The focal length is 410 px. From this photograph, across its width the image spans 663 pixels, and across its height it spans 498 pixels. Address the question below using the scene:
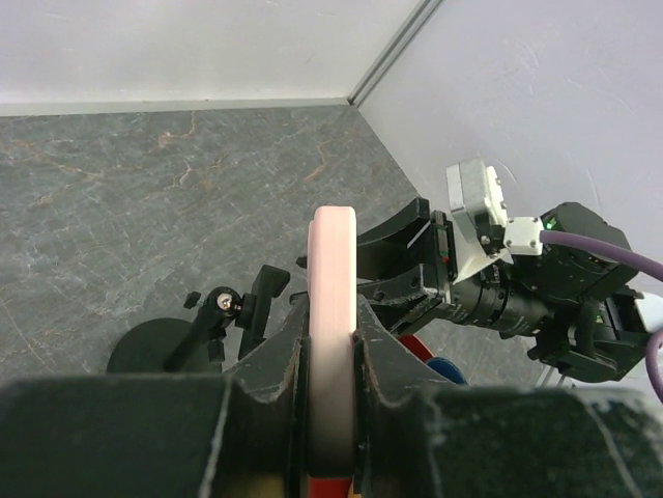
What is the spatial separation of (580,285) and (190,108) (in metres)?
0.594

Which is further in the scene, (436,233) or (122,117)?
(122,117)

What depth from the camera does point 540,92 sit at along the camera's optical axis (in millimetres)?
732

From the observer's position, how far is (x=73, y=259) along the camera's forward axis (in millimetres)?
428

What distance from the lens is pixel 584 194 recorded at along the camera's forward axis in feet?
2.398

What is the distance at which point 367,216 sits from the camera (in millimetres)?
750

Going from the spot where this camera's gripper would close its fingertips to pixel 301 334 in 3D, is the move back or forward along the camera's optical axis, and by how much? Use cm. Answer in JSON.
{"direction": "back", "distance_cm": 4.3}

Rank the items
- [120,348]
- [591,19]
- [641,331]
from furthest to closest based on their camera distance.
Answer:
[591,19] > [120,348] > [641,331]

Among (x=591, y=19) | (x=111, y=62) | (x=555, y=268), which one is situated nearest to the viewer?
(x=555, y=268)

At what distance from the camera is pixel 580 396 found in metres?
0.033

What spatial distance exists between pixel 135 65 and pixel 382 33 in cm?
49.9

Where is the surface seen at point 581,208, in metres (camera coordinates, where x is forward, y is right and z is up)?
(0.295, 0.179, 0.031)

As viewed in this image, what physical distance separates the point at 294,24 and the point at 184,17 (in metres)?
0.195

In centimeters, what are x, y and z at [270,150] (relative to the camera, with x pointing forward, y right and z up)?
(69.4, -11.4, 17.0)

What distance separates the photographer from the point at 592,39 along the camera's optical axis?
2.178 ft

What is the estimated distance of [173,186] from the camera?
54.6cm

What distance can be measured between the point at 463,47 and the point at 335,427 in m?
0.867

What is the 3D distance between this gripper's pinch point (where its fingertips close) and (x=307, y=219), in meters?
0.517

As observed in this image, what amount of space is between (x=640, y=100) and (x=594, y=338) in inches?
21.04

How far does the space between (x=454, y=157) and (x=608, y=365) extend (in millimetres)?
626

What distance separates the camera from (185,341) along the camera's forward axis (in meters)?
0.327

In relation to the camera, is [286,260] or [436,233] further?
[286,260]

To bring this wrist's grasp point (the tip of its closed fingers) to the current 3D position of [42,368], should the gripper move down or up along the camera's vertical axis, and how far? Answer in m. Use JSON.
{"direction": "down", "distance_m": 0.089}

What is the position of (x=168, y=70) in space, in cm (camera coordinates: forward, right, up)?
(58.9, -24.8, 26.4)

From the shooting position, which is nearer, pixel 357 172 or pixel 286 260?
pixel 286 260

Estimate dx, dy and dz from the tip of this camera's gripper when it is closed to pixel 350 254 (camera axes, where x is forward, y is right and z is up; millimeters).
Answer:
(-43, 5, 17)

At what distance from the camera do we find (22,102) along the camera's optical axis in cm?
48.5
